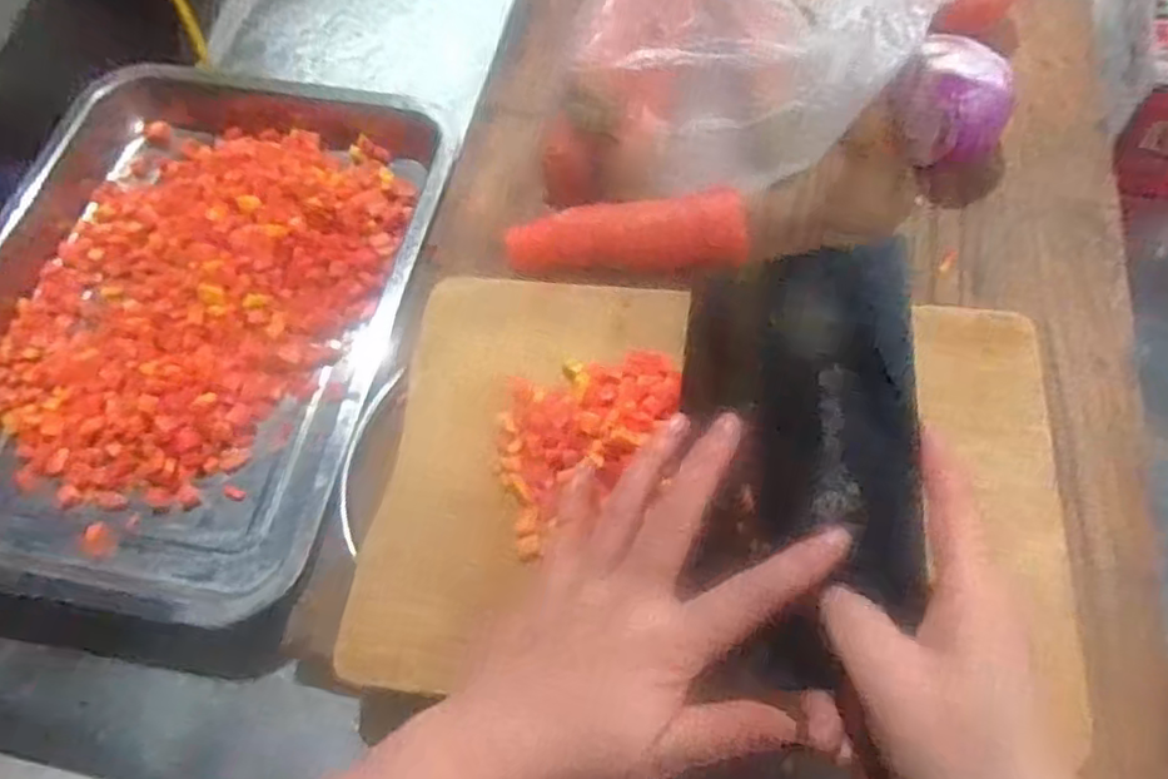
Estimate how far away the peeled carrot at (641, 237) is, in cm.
42.6
